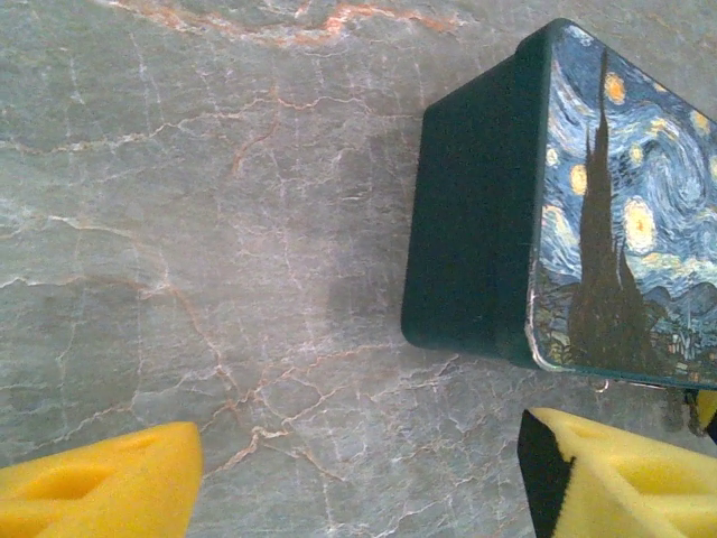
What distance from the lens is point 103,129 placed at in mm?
150

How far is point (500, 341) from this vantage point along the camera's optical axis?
0.146 meters

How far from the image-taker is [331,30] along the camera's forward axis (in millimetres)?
199

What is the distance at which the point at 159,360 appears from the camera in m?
0.153

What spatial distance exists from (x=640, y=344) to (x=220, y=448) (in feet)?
0.535

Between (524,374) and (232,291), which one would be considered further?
(524,374)

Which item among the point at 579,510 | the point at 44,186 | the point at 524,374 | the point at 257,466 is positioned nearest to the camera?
the point at 579,510

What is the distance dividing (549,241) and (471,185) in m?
0.043

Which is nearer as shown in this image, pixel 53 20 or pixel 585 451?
pixel 585 451

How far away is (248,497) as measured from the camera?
16.5 cm

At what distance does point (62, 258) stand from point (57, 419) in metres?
0.051

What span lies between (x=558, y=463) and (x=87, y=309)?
0.142 meters

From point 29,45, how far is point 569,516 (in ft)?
0.634

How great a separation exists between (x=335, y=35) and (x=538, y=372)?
0.675ft

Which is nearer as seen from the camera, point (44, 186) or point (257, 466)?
point (44, 186)

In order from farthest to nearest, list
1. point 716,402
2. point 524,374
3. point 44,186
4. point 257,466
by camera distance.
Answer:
point 716,402
point 524,374
point 257,466
point 44,186

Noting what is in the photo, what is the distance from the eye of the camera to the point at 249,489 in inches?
6.50

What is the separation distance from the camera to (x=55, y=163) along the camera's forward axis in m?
0.142

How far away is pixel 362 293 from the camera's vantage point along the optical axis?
0.642 feet

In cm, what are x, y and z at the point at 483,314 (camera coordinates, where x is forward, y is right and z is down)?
(15.7, 4.7, 1.6)

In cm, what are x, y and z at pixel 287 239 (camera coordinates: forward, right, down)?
(18.0, -2.7, -1.3)

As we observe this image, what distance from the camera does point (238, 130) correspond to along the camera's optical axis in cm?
17.4

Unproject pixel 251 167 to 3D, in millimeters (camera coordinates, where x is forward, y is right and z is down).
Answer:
(175, -40, -41)
